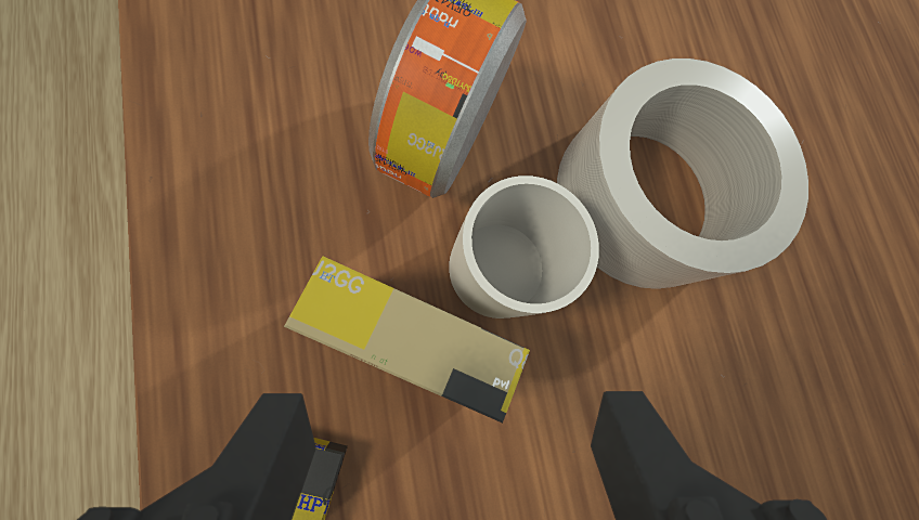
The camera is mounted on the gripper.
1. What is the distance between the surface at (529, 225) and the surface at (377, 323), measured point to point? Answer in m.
Approximately 0.097 meters.
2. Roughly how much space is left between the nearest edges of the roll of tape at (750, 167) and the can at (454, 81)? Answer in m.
Approximately 0.048 meters.
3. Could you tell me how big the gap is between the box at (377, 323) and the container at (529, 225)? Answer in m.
Approximately 0.012 meters.
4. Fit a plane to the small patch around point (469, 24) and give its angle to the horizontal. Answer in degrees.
Approximately 0 degrees.
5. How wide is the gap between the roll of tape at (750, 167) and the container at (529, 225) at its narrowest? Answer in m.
Approximately 0.017 meters.
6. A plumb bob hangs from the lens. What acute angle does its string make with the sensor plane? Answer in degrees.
Approximately 75 degrees.
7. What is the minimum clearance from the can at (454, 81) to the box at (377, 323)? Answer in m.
Approximately 0.045 meters.
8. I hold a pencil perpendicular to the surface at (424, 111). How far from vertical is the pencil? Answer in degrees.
Approximately 46 degrees.
